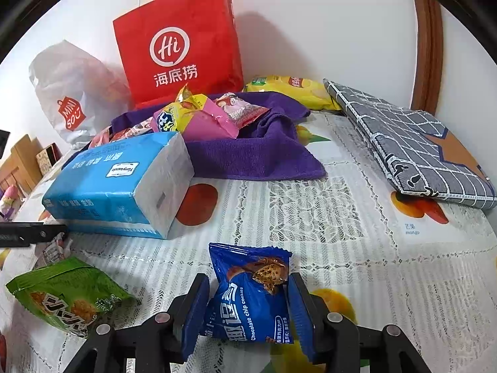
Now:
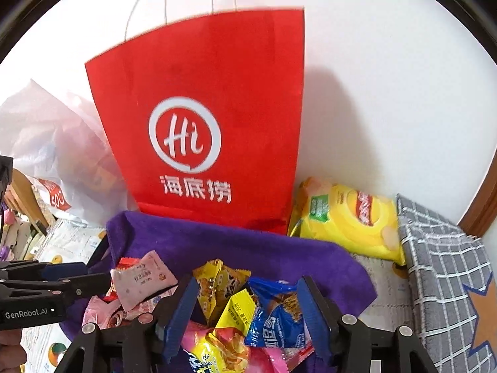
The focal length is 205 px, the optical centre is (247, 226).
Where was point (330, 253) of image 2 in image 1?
[268, 96]
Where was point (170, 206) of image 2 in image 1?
[159, 96]
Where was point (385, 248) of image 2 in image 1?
[316, 97]
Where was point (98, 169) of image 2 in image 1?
[109, 88]
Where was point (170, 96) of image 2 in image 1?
[162, 28]
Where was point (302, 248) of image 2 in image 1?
[247, 97]
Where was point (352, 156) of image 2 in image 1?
[285, 59]
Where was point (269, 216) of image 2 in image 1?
[221, 79]
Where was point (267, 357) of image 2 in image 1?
[216, 118]
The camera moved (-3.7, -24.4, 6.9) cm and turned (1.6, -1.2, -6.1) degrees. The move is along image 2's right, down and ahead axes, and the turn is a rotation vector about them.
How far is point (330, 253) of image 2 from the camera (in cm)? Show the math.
Same point in image 1: (268, 96)
Lens distortion: too large to triangulate
Depth by eye ≈ 23.5 cm
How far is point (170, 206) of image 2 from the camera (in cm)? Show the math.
Same point in image 1: (159, 96)
Lens distortion: too large to triangulate
Depth by eye ≈ 26.8 cm
